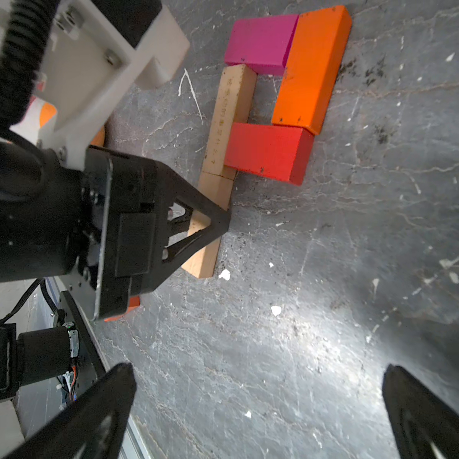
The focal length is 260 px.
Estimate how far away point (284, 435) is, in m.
0.158
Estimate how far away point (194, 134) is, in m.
0.237
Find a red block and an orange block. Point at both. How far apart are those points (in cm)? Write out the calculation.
Red block: pixel (269, 152), depth ≈ 16.0 cm
Orange block: pixel (323, 27), depth ≈ 14.2 cm
Gap across the image ≈ 6.6 cm
Depth gap = 16.0 - 14.2 = 1.8 cm
Total distance = sqrt(gap across the image^2 + depth gap^2) = sqrt(6.6^2 + 1.8^2) = 6.8 cm
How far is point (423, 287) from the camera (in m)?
0.117
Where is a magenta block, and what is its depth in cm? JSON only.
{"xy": [259, 46], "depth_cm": 17.1}
